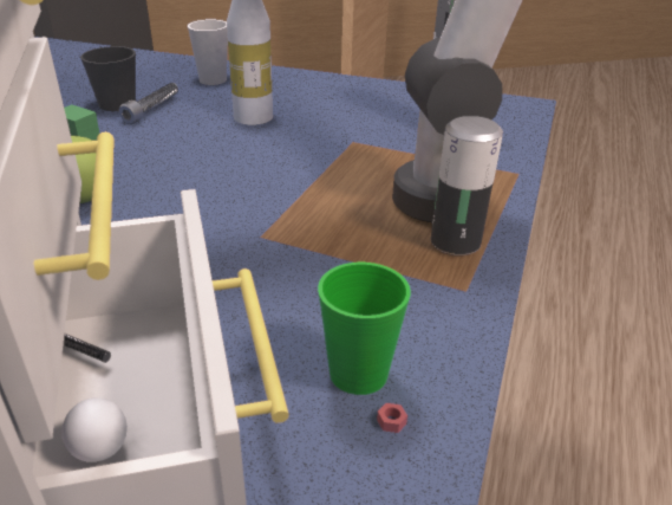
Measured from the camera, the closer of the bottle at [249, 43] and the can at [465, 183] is the can.
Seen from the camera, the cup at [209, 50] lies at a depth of 41.1 in.
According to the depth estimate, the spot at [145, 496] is 13.0 in from the camera.
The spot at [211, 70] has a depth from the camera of 42.0 in.
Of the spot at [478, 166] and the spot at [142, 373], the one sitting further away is the spot at [478, 166].
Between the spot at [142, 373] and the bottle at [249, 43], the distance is 21.3 in.
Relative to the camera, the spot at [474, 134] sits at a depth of 23.7 in.
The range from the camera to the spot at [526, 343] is 67.6 in.
